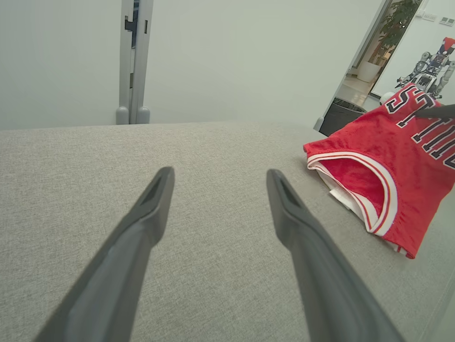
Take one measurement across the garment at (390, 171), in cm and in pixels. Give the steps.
Actual size ≈ 18.6 cm
Opposite edges: (351, 209), (446, 119)
Apparent size = √((446 − 351)² + (209 − 119)²) = 131 px
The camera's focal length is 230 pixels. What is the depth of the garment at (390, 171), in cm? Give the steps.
Distance = focal length × actual size / apparent size = 230 × 18.6 / 131 = 32.7 cm
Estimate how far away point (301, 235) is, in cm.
7.3
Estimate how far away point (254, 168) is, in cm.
38.6
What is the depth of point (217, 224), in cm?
26.6
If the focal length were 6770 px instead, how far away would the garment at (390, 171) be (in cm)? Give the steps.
Distance = focal length × actual size / apparent size = 6770 × 18.6 / 131 = 961.2 cm
